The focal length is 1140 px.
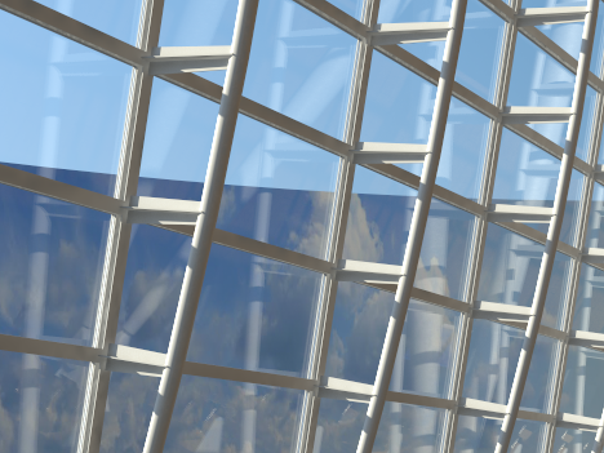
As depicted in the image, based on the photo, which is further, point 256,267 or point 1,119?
point 256,267

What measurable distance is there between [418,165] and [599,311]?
5.27 meters

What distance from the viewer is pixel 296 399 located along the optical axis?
34.7 feet

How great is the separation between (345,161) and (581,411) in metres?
6.71

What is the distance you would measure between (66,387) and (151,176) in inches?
70.0

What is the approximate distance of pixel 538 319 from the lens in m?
12.4

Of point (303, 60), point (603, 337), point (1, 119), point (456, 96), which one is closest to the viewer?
point (1, 119)

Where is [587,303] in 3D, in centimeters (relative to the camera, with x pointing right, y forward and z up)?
(397, 1564, -105)

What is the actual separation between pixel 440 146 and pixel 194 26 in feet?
8.11

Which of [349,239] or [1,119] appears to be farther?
[349,239]

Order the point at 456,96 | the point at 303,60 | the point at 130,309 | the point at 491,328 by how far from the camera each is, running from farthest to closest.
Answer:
the point at 491,328, the point at 456,96, the point at 303,60, the point at 130,309

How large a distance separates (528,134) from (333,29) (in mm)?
3887

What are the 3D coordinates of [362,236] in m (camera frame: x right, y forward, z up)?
(0.59, 11.30, -0.11)

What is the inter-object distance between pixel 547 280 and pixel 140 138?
545 centimetres

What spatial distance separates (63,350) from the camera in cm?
829

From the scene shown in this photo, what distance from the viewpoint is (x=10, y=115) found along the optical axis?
26.3 feet

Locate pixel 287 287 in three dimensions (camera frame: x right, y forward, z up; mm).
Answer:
(-134, 10407, -552)

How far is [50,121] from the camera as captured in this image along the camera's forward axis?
8.28 meters

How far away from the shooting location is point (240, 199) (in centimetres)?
988

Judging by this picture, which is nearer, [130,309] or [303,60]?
[130,309]

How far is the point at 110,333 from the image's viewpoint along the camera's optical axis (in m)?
8.64

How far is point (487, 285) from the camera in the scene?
13.3 metres

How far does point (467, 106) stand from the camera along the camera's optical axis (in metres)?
12.8
